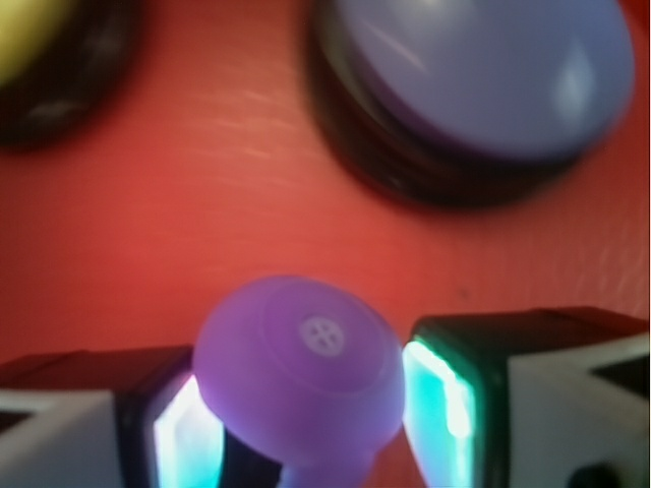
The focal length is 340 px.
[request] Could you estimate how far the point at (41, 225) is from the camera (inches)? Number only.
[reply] 4.2
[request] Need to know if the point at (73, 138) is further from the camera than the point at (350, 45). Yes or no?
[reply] Yes
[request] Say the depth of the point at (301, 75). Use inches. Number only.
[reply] 4.0
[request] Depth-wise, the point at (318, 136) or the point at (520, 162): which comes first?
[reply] point at (520, 162)
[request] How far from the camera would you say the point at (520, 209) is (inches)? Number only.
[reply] 3.9
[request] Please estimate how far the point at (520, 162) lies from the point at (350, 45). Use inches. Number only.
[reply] 1.9
